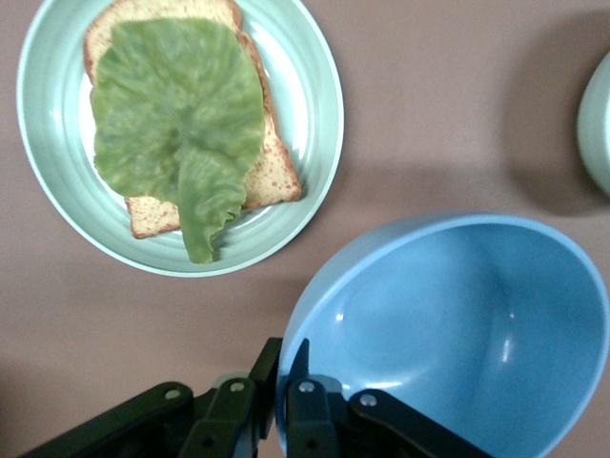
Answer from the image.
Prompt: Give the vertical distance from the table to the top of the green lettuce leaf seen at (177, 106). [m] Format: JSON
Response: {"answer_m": 0.04}

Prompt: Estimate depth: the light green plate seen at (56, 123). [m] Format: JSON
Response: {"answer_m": 0.24}

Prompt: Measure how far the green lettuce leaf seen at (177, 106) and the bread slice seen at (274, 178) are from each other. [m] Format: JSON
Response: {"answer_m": 0.07}

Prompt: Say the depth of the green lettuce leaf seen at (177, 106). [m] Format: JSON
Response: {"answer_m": 0.22}

